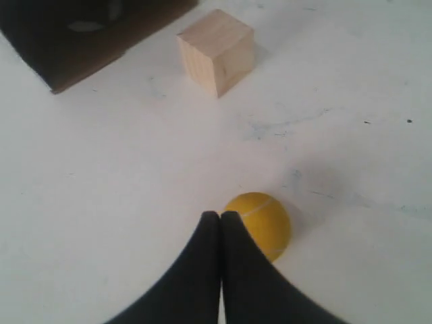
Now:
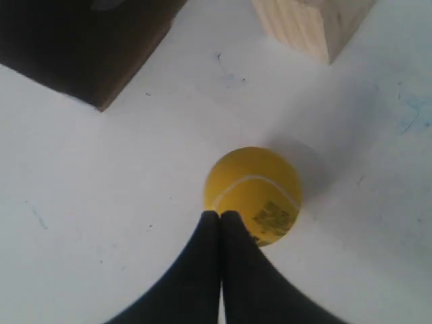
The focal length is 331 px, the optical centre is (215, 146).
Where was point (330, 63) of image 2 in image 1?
[218, 98]
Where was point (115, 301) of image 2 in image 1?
[28, 220]
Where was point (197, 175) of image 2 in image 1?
[117, 146]
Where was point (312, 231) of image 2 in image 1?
[182, 188]
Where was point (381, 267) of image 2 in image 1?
[216, 210]
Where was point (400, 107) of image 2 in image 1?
[248, 129]
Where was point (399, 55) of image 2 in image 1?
[255, 102]
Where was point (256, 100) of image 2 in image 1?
[170, 109]
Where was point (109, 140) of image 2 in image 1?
[55, 115]
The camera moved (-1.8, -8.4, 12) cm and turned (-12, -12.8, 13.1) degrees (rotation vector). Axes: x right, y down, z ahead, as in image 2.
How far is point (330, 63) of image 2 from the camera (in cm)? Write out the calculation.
Match in image 1: (218, 98)
Lens distortion: small
Corrected for the turn = (218, 98) rotated by (12, 12.8, -13.1) degrees = (275, 14)
Parallax in x = 275 - 330 = -55 px
Pixels from centre = 275 - 215 = 60 px
Depth = (focal length * move right - pixels from centre * move ahead) / parallax = (331 * (-1.8) - 60 * 12) / (-55) = (-595.8 - 720) / (-55) = -1315.8 / (-55) = 23.9 cm
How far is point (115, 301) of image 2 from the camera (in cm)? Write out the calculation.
Match in image 1: (28, 220)
Lens distortion: small
Corrected for the turn = (28, 220) rotated by (12, 12.8, -13.1) degrees = (131, 174)
Parallax in y = 174 - 301 = -127 px
Pixels from centre = 174 - 146 = 28 px
Depth = (focal length * move down - pixels from centre * move ahead) / parallax = (331 * (-8.4) - 28 * 12) / (-127) = (-2780.4 - 336) / (-127) = -3116.4 / (-127) = 24.5 cm
